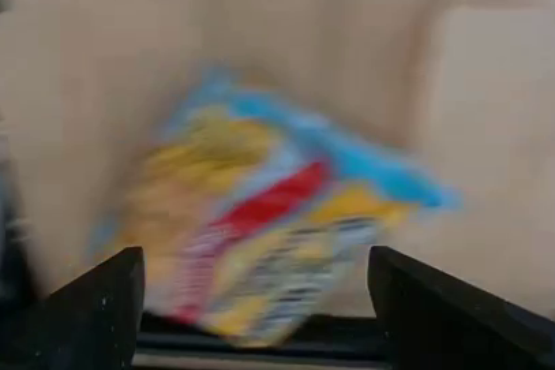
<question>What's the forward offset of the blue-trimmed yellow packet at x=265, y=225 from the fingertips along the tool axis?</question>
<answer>2.5 in.</answer>
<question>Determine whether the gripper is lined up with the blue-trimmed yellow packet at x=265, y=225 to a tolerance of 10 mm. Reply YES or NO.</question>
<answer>NO.</answer>
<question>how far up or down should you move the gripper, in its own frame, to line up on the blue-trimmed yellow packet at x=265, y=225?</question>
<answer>Down by 0.8 in.</answer>
